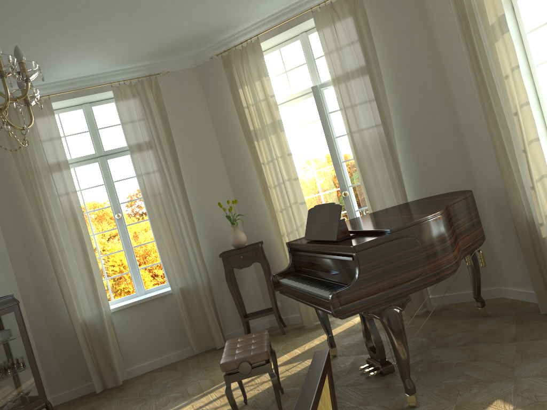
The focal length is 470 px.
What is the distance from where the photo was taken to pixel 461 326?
14.1 ft

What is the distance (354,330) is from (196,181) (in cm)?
265

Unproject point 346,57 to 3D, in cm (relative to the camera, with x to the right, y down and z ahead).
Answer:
(77, -155, 499)

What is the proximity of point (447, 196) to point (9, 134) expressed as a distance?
137 inches

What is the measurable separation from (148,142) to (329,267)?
312 cm

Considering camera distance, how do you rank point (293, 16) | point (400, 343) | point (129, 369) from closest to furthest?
1. point (400, 343)
2. point (293, 16)
3. point (129, 369)

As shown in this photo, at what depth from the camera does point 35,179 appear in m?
5.38

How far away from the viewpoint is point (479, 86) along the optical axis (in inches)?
158

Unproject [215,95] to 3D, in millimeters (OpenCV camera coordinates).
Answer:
(-743, -1388, 6020)

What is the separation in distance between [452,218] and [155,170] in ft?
11.6

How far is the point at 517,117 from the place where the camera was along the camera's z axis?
3.67 m

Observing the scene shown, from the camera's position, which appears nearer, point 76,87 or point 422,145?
point 422,145

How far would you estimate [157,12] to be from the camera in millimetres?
4521

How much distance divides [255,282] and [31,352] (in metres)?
2.62

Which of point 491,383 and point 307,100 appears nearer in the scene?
point 491,383

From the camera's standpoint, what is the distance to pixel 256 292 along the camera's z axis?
20.1 ft

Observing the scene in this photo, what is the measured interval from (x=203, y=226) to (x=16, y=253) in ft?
7.05

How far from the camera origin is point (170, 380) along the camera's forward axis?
5.14 meters

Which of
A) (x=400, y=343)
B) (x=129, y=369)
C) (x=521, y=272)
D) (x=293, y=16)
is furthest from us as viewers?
(x=129, y=369)

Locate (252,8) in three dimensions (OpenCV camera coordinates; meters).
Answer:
(-0.22, -2.10, 5.05)

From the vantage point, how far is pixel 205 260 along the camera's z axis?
235 inches

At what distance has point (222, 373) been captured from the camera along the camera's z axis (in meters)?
4.88

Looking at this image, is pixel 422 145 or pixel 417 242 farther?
pixel 422 145
